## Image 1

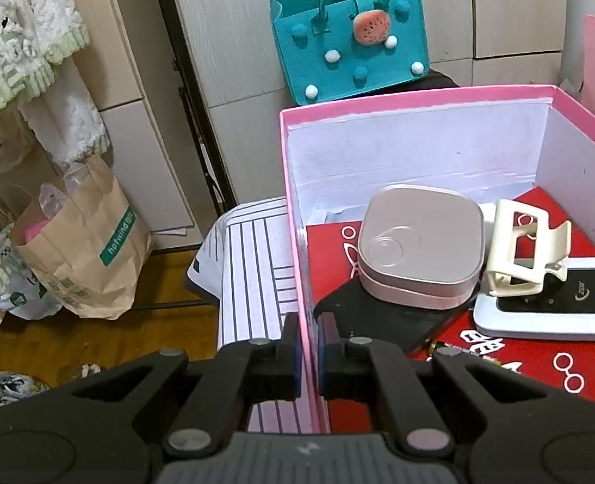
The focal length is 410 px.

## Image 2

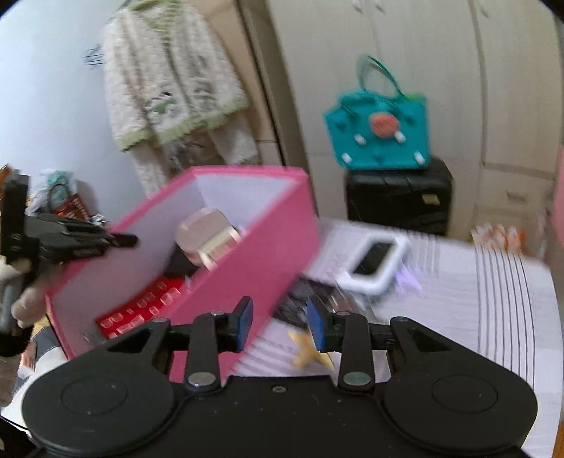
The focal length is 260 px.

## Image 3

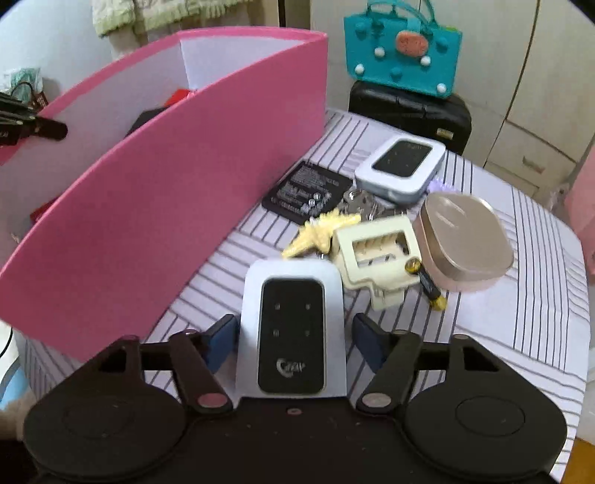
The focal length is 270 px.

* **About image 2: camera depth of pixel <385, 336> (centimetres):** 8
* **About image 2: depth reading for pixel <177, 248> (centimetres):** 37
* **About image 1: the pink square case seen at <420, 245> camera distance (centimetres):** 22
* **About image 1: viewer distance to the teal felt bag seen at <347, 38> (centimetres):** 70
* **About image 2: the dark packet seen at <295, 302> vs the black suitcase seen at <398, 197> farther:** black suitcase
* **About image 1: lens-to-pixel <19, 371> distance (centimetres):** 106
